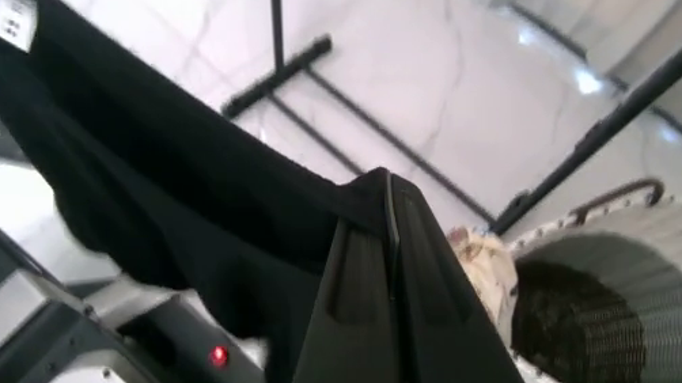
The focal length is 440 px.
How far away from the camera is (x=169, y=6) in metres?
1.351

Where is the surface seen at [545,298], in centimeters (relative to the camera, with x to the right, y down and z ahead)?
(47.3, 24.7, 101.0)

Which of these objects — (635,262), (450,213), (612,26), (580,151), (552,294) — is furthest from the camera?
(612,26)

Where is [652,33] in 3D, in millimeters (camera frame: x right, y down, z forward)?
(847, -430, 1189)

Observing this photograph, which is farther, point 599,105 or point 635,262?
point 599,105

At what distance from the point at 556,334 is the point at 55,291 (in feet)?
3.235

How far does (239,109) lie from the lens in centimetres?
117.9

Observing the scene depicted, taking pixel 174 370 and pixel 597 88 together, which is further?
pixel 597 88

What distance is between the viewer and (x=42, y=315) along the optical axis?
1.513 ft

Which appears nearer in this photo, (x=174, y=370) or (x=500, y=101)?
(x=174, y=370)

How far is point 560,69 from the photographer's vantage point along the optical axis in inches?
54.94

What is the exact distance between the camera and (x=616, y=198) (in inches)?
23.52

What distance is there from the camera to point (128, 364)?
467 millimetres

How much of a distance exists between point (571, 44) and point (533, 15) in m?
0.155

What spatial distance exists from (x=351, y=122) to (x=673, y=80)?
0.790m

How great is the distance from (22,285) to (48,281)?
26 mm

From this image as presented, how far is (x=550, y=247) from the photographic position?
31.89 inches

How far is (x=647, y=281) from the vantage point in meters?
0.829

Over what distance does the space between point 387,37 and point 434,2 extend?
238 millimetres

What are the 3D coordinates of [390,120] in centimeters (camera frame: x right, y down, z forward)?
(13.8, -20.0, 124.8)

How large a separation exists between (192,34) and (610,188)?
4.200ft

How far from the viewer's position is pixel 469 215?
113.4 cm

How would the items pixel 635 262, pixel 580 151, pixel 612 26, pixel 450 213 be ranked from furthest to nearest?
pixel 612 26
pixel 450 213
pixel 635 262
pixel 580 151
